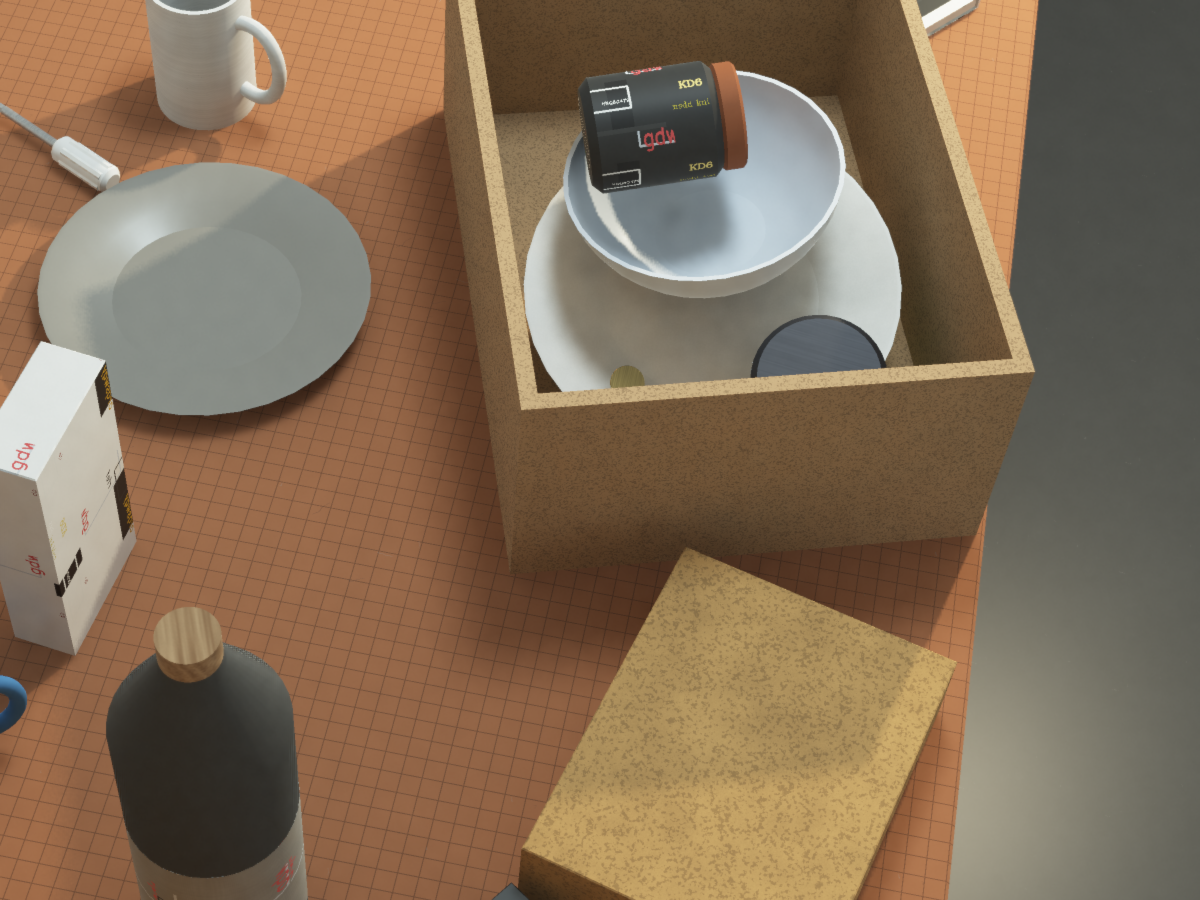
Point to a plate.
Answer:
(206, 287)

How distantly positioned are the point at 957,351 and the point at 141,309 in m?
0.54

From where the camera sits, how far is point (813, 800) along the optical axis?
4.204ft

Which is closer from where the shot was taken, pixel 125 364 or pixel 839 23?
pixel 125 364

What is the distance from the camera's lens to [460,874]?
1.30 meters

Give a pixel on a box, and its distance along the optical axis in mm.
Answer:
(61, 498), 1269 mm

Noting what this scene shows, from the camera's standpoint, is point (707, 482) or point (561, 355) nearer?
point (707, 482)

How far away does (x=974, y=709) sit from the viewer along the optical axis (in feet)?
7.88

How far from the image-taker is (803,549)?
1.45m

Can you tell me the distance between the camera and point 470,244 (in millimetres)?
1522

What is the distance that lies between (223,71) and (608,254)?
34.1cm

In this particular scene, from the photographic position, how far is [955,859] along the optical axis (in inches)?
90.44

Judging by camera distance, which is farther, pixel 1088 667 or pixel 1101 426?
pixel 1101 426

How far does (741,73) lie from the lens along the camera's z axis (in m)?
1.50

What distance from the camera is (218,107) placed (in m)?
1.61

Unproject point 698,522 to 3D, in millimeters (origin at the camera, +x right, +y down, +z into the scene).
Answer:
(60, 44, 1408)

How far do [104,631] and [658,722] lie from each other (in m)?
0.34

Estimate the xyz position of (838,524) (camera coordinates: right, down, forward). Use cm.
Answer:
(14.9, 4.7, 143.3)

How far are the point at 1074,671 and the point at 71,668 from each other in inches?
53.24
